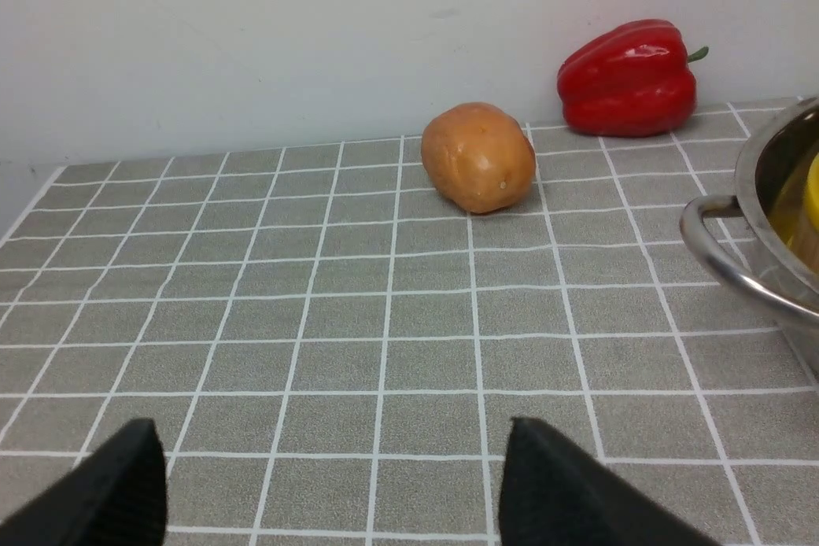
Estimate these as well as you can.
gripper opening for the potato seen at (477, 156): 6.2 cm
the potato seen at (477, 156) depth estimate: 42.6 cm
